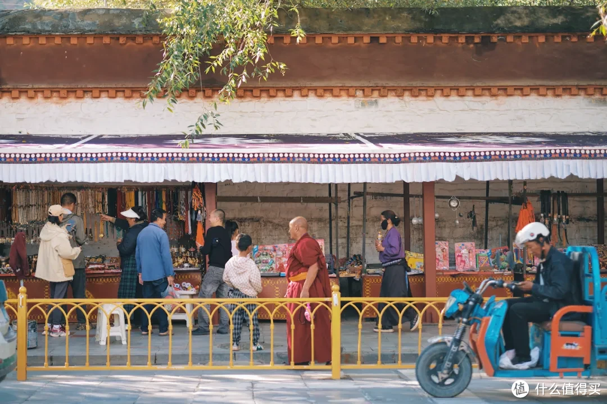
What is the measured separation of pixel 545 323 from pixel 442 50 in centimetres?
662

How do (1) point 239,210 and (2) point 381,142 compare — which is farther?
(1) point 239,210

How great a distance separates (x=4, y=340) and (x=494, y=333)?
444 cm

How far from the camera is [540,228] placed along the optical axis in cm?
691

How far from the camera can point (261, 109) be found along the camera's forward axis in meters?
12.2

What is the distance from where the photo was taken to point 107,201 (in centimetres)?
1175

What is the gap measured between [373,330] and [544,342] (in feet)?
13.5

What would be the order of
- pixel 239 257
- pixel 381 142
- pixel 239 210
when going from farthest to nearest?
1. pixel 239 210
2. pixel 381 142
3. pixel 239 257

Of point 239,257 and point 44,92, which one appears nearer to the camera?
point 239,257

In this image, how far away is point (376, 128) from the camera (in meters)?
12.2

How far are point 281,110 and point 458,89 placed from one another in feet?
9.87

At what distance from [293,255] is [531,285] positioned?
9.04 feet

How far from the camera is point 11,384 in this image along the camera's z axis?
7.44m

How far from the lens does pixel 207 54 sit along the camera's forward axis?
39.4 feet

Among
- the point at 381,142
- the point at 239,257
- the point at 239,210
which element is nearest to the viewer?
the point at 239,257

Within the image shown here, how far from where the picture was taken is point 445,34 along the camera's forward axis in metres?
12.2

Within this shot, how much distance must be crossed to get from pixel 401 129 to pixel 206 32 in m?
3.64

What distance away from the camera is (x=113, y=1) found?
19.3 m

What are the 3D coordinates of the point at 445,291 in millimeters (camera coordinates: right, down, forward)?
(2285, 1438, 11625)

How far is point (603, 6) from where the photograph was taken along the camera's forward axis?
9.07m

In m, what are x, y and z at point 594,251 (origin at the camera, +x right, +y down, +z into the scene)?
(2.74, 0.46, 6.81)

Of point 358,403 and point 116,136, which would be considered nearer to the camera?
point 358,403

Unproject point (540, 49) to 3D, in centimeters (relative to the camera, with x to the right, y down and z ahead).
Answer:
(406, -262, 1240)
